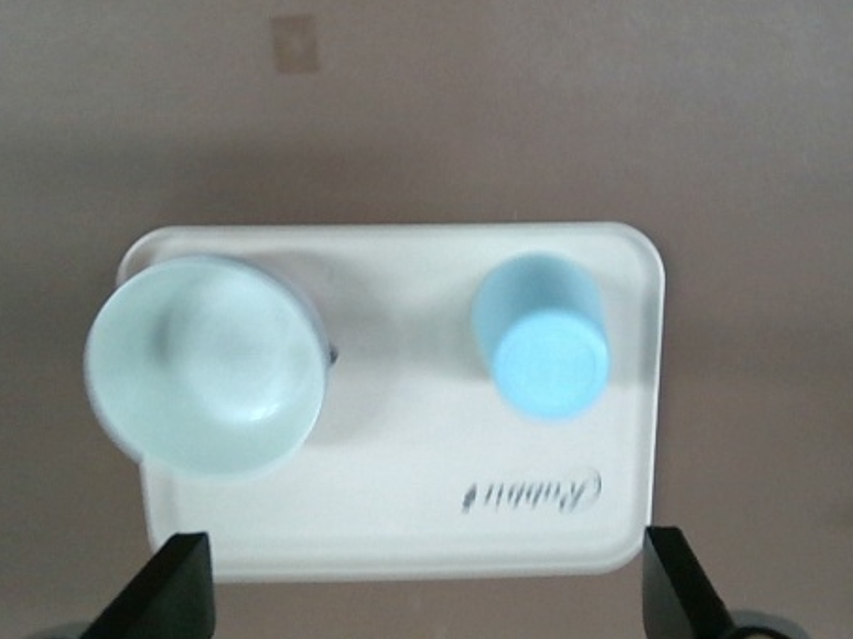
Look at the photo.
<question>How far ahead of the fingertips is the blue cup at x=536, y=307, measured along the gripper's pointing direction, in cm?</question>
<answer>about 18.1 cm</answer>
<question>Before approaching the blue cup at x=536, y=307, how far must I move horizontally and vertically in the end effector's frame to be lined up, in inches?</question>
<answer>1.5 in to the right, 1.1 in up</answer>
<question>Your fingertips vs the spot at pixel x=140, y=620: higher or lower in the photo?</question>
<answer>higher</answer>
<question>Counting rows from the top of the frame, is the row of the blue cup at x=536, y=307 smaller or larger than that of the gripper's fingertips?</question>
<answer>smaller</answer>
